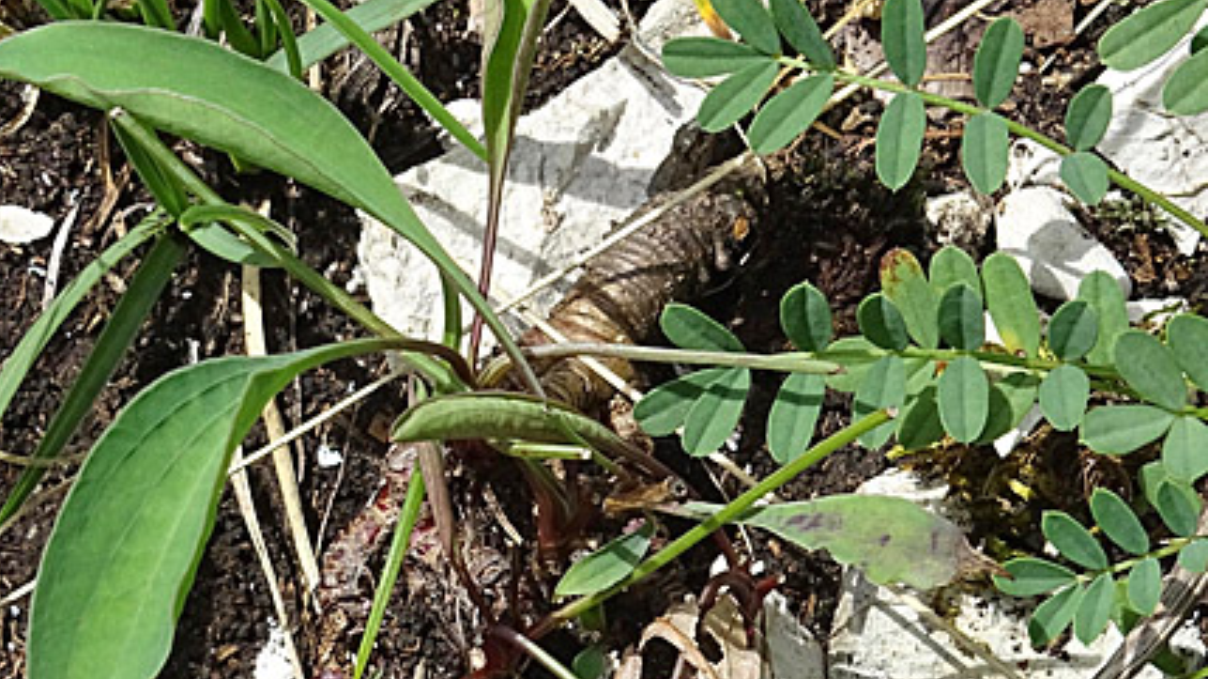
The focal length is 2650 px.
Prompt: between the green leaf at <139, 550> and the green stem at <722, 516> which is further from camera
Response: The green stem

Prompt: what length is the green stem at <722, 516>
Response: 6 centimetres

